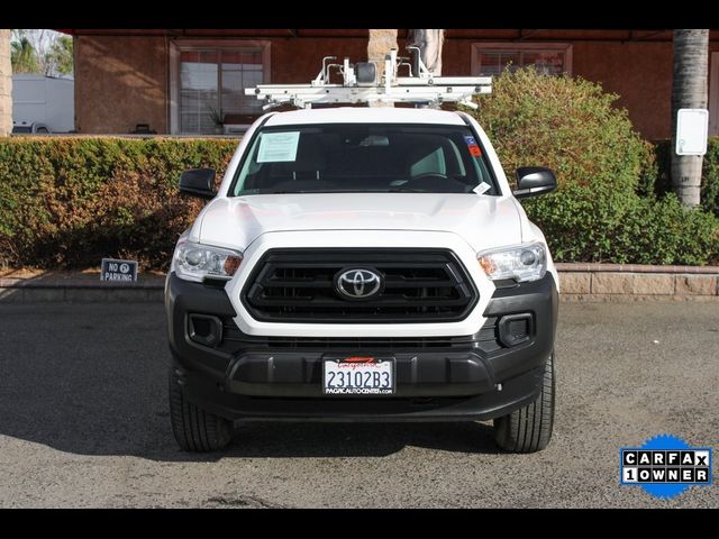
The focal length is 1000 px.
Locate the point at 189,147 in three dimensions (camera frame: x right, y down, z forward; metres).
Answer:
(-1.78, -1.27, 10.50)

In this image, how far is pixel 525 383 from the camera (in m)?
4.70

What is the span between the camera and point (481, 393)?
15.0 feet

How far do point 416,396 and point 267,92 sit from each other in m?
5.83

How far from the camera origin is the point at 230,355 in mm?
4555

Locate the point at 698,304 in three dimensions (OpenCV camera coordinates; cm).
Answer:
(323, 34, 958)

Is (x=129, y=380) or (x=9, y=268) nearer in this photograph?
(x=129, y=380)

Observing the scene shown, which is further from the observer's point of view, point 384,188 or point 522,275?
point 384,188

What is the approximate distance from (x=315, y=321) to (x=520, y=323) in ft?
3.09

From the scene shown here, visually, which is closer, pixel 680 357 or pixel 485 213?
pixel 485 213

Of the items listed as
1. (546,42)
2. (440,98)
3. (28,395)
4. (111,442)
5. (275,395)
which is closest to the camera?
(275,395)

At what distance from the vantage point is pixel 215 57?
1973 cm

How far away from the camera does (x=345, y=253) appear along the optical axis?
4.57 metres

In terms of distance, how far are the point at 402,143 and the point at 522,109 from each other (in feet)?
15.0

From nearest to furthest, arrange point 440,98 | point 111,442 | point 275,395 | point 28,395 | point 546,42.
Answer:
point 275,395 → point 111,442 → point 28,395 → point 440,98 → point 546,42

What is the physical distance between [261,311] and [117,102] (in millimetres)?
15699

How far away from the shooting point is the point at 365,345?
454 cm

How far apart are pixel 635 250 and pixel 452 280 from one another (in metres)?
6.04

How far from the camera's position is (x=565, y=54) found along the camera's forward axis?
19.2 metres

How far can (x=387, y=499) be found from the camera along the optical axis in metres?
4.56

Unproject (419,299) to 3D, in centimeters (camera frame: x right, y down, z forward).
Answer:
(27, 13, 455)

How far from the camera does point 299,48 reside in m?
19.2

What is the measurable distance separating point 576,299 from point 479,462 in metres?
5.04
